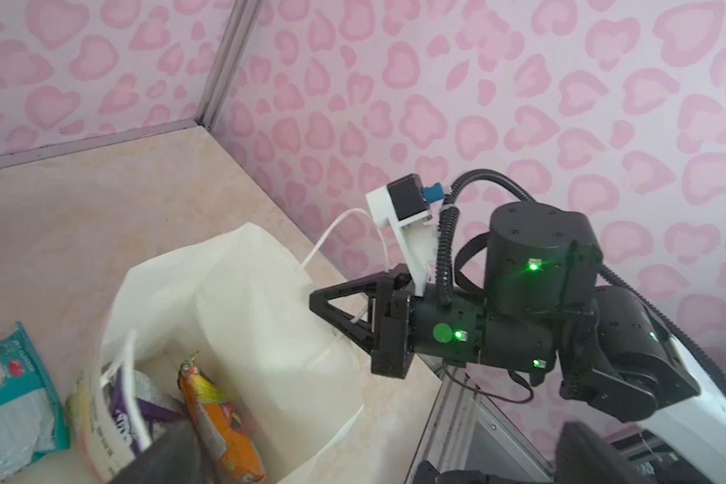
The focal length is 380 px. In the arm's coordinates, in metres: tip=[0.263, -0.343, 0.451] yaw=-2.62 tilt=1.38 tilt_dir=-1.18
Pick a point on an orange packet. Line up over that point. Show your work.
Orange packet: pixel (215, 418)
Where the gripper would land: below the picture
Error right in the picture ≈ 0.027 m
Error up in the picture ≈ 0.136 m
Picture right, in the arm's axes = (cos(yaw), sin(yaw)) = (cos(-2.62), sin(-2.62)) = (-0.867, -0.498)
Picture up, in the arm's axes = (-sin(yaw), cos(yaw)) = (0.498, -0.867)
Move = error right * picture right + error up * picture up = 0.027 * (-0.867, -0.498) + 0.136 * (0.498, -0.867) = (0.044, -0.131) m
New position = tip + move = (0.263, -0.343) + (0.044, -0.131) = (0.307, -0.474) m
Distance to move = sqrt(0.044^2 + (-0.131)^2) = 0.138 m
Lined up to begin with (within 0.02 m)? 0.138 >= 0.02, so no
